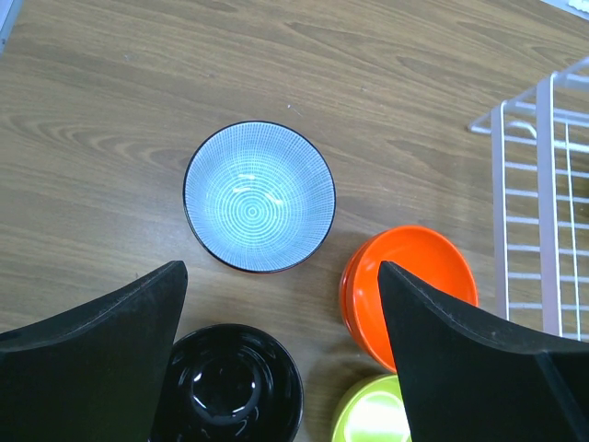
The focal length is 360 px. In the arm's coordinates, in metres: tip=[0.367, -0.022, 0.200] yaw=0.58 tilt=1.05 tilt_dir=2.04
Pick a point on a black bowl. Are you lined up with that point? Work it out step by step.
Black bowl: at (232, 384)
Where the gripper would land, going straight down: (249, 279)
Gap right in the picture ≈ -0.014 m
Gap up in the picture ≈ -0.087 m
Picture right, in the arm's axes = (cos(yaw), sin(yaw)) = (cos(0.58), sin(0.58)) = (0.836, 0.548)
Picture up, in the arm's axes = (-sin(yaw), cos(yaw)) = (-0.548, 0.836)
Move = gap right × picture right + gap up × picture up = -0.014 × (0.836, 0.548) + (-0.087) × (-0.548, 0.836) = (0.036, -0.080) m
New position = tip + move = (0.367, -0.022) + (0.036, -0.080) = (0.403, -0.102) m
Length of the move = √(0.036² + (-0.080)²) = 0.088 m
Lined up (within 0.02 m)? 0.088 ≥ 0.02, so no
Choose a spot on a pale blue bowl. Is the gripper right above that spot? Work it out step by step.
Pale blue bowl: at (260, 188)
Where the gripper would land, going straight down: (249, 279)
Gap right in the picture ≈ 0.004 m
Gap up in the picture ≈ 0.072 m
Picture right, in the arm's axes = (cos(yaw), sin(yaw)) = (cos(0.58), sin(0.58)) = (0.836, 0.548)
Picture up, in the arm's axes = (-sin(yaw), cos(yaw)) = (-0.548, 0.836)
Move = gap right × picture right + gap up × picture up = 0.004 × (0.836, 0.548) + 0.072 × (-0.548, 0.836) = (-0.036, 0.062) m
New position = tip + move = (0.367, -0.022) + (-0.036, 0.062) = (0.331, 0.040) m
Length of the move = √((-0.036)² + 0.062²) = 0.072 m
Lined up (within 0.02 m)? 0.072 ≥ 0.02, so no
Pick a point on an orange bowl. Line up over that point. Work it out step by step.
Orange bowl: at (416, 248)
Where the gripper would land, going straight down: (249, 279)
Gap right in the picture ≈ 0.130 m
Gap up in the picture ≈ 0.024 m
Picture right, in the arm's axes = (cos(yaw), sin(yaw)) = (cos(0.58), sin(0.58)) = (0.836, 0.548)
Picture up, in the arm's axes = (-sin(yaw), cos(yaw)) = (-0.548, 0.836)
Move = gap right × picture right + gap up × picture up = 0.130 × (0.836, 0.548) + 0.024 × (-0.548, 0.836) = (0.096, 0.091) m
New position = tip + move = (0.367, -0.022) + (0.096, 0.091) = (0.463, 0.069) m
Length of the move = √(0.096² + 0.091²) = 0.132 m
Lined up already (within 0.02 m)? 0.132 ≥ 0.02, so no
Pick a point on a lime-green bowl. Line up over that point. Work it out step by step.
Lime-green bowl: at (369, 414)
Where the gripper would land, going straight down: (249, 279)
Gap right in the picture ≈ 0.108 m
Gap up in the picture ≈ -0.121 m
Picture right, in the arm's axes = (cos(yaw), sin(yaw)) = (cos(0.58), sin(0.58)) = (0.836, 0.548)
Picture up, in the arm's axes = (-sin(yaw), cos(yaw)) = (-0.548, 0.836)
Move = gap right × picture right + gap up × picture up = 0.108 × (0.836, 0.548) + (-0.121) × (-0.548, 0.836) = (0.157, -0.042) m
New position = tip + move = (0.367, -0.022) + (0.157, -0.042) = (0.524, -0.064) m
Length of the move = √(0.157² + (-0.042)²) = 0.163 m
Lined up already (within 0.02 m)? 0.163 ≥ 0.02, so no
